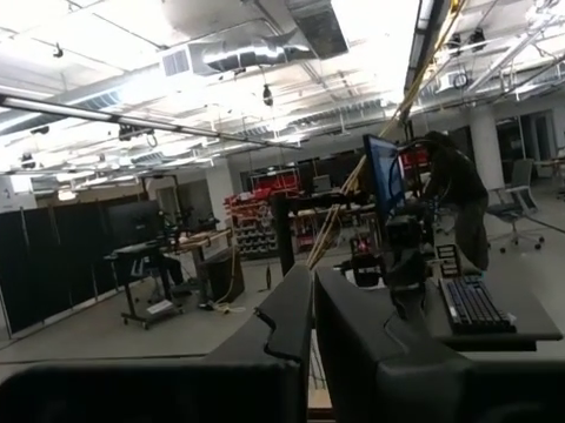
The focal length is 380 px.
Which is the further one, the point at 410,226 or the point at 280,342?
the point at 410,226

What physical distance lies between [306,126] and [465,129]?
2.11 metres

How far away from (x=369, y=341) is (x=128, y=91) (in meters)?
4.59

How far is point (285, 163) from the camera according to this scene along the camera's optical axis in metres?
5.55

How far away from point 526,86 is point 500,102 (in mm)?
338

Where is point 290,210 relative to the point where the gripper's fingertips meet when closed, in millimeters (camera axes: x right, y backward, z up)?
(16, -1152, 22)

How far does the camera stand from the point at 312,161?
546.5cm

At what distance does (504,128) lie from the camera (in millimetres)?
4913

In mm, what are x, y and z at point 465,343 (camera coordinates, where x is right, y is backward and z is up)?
(469, -974, -340)

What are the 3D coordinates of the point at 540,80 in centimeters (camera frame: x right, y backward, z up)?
(322.7, -476.9, 164.0)

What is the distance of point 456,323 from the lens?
102.6cm

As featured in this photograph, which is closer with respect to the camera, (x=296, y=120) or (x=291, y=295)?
(x=291, y=295)

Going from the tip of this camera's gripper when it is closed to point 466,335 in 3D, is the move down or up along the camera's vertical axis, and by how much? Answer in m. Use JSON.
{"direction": "down", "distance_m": 0.304}

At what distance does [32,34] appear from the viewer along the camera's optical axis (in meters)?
3.20

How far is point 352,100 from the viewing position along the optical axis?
5.23m

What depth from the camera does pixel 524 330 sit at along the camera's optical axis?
0.93 meters

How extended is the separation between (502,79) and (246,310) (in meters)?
4.27

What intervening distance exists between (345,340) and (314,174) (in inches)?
213.95

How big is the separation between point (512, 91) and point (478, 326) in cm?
484.4

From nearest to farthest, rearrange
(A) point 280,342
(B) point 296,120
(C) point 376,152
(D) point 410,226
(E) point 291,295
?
(A) point 280,342 < (E) point 291,295 < (D) point 410,226 < (C) point 376,152 < (B) point 296,120

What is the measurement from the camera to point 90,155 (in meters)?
5.29

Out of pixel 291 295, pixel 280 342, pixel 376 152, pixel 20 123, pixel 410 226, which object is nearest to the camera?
pixel 280 342

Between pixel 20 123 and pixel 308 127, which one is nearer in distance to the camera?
pixel 20 123

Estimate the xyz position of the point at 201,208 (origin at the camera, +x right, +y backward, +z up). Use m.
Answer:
(-1.181, -5.559, 0.042)

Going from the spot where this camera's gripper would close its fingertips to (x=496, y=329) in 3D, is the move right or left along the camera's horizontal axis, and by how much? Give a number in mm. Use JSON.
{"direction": "right", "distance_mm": 539}

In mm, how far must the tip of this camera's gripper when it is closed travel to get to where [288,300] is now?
30

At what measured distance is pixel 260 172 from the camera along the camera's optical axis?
5.56m
